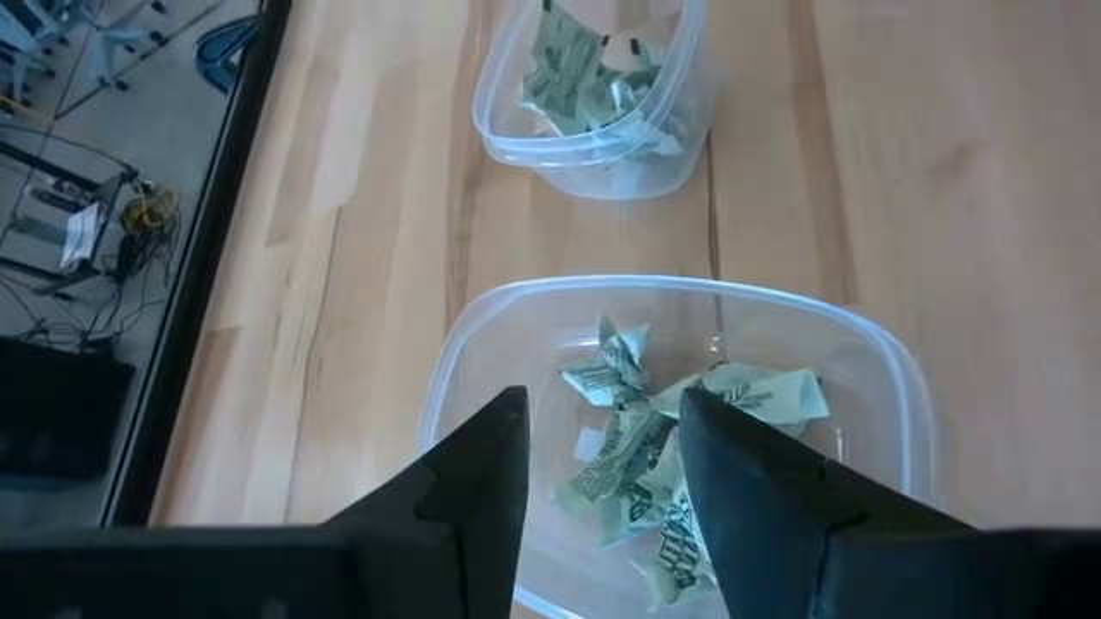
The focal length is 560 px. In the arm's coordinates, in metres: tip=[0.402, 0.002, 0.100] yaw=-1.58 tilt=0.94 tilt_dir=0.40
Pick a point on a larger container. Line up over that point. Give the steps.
Larger container: at (525, 329)
Going straight down, the gripper lands at: (722, 489)
Gap right in the picture ≈ -0.074 m
Gap up in the picture ≈ 0.073 m
Picture right, in the arm's axes = (cos(yaw), sin(yaw)) = (cos(-1.58), sin(-1.58)) = (-0.009, -1.000)
Picture up, in the arm's axes = (-sin(yaw), cos(yaw)) = (1.000, -0.009)
Move = gap right × picture right + gap up × picture up = -0.074 × (-0.009, -1.000) + 0.073 × (1.000, -0.009) = (0.074, 0.073) m
Goal = tip + move = (0.402, 0.002) + (0.074, 0.073) = (0.476, 0.075) m
Length of the move = √(0.074² + 0.073²) = 0.104 m
Lined up already (within 0.02 m)? 0.104 ≥ 0.02, so no
